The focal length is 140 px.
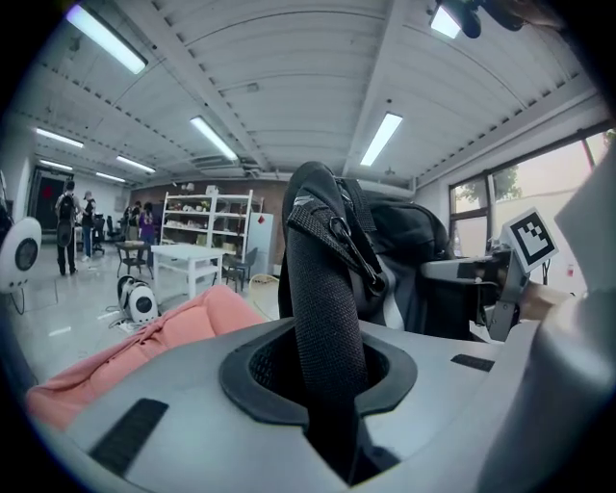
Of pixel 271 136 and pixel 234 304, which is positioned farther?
pixel 271 136

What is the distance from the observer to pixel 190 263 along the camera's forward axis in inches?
48.75

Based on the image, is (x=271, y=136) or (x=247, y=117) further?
(x=271, y=136)

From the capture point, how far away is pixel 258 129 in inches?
82.40

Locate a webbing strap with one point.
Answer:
(326, 326)

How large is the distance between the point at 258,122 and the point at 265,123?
0.115 meters

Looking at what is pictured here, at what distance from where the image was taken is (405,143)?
6.409ft

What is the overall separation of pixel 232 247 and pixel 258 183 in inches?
73.51

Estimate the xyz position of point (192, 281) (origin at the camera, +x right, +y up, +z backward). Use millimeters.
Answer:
(-1259, -376, -1275)

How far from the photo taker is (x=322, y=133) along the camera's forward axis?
83.41 inches

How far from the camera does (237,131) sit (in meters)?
1.933

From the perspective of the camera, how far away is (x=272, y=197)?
11.925 ft

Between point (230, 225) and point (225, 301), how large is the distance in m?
3.701

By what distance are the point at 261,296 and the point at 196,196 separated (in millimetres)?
3020

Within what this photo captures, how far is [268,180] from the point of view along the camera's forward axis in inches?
142.58

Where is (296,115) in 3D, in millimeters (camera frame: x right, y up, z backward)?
(-219, 1970, -1738)

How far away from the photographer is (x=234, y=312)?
0.438 metres

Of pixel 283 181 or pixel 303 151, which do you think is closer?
pixel 303 151
